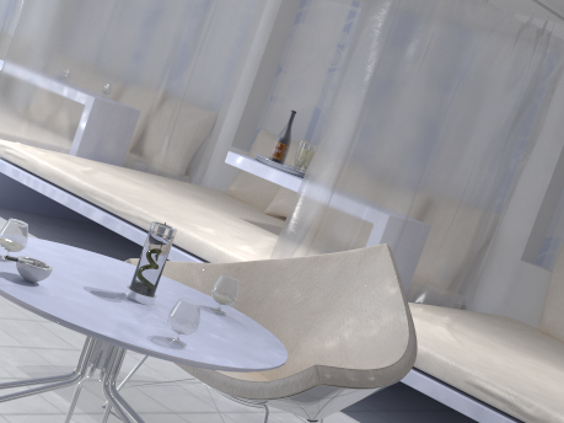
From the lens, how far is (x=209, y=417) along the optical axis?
3.72m

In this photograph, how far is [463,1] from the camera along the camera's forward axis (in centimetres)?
501

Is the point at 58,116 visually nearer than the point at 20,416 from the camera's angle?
No

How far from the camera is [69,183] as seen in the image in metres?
5.43

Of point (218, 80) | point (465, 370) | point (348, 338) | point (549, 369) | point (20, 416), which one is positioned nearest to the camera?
point (20, 416)

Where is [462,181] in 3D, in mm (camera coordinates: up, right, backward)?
(151, 880, -5487)

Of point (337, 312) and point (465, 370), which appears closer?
point (337, 312)

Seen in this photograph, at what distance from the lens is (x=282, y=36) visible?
24.5ft

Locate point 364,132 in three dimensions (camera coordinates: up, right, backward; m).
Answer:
(0.34, 0.35, -4.77)

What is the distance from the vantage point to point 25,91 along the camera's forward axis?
6053 mm

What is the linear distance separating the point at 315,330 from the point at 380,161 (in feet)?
4.96

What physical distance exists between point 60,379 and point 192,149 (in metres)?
4.83

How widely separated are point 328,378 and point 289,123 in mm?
3167

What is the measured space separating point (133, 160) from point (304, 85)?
1.31 m

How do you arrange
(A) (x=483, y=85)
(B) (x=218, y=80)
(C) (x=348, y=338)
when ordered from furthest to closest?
(B) (x=218, y=80)
(A) (x=483, y=85)
(C) (x=348, y=338)

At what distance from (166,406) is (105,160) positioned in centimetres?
327

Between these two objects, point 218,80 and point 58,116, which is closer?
point 58,116

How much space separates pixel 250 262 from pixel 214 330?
1175 millimetres

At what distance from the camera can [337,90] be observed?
461 centimetres

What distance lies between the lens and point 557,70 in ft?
19.4

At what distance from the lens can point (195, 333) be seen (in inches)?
95.8

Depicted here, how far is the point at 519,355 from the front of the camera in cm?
479

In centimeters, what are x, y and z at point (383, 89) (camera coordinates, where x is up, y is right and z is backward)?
(53, 44, -477)
